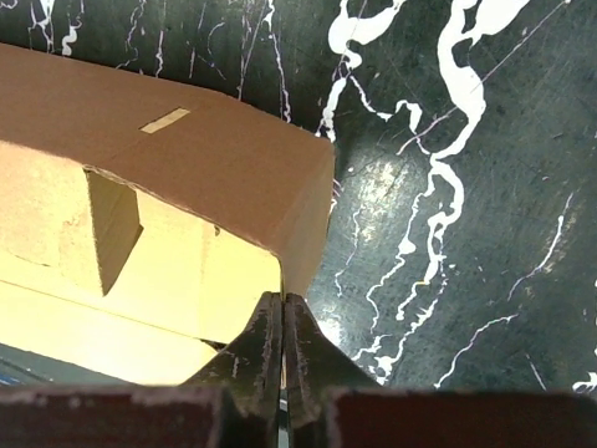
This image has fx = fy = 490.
(1) Give me the range from the camera to the surface at (136, 326). A rough figure will do.
Solution: I'd say 28 centimetres.
(2) How far is it from the surface at (591, 1) over to the surface at (136, 326)? A rough figure will do.
Solution: roughly 26 centimetres
(3) 30 centimetres — is the surface at (539, 15) closer than that to the camera?
Solution: Yep.
(4) Compute the depth difference, the surface at (203, 98) minus the surface at (591, 1). A rough figure will do.
Solution: The surface at (203, 98) is farther by 3 centimetres.
(5) So how much further back is the surface at (217, 321) than the surface at (82, 111), then? A rough figure will do.
Solution: 10 centimetres farther.
